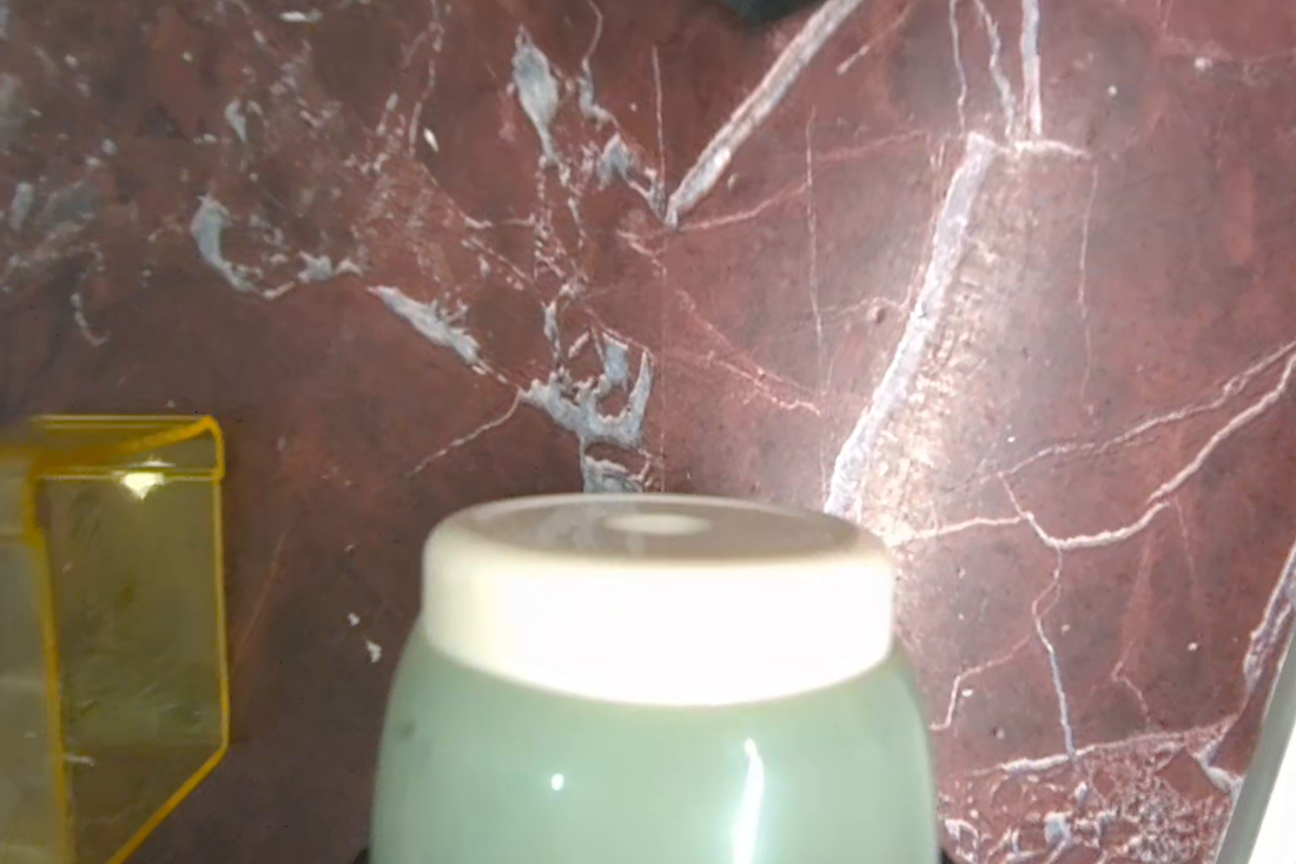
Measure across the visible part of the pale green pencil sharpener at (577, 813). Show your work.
Real span ≈ 5.0 cm
Opposite edges: (372, 813), (937, 813)
Span in pixels = 937 - 372 = 565 px
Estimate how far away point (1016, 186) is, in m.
0.149
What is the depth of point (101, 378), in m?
0.144
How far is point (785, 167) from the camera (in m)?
0.147
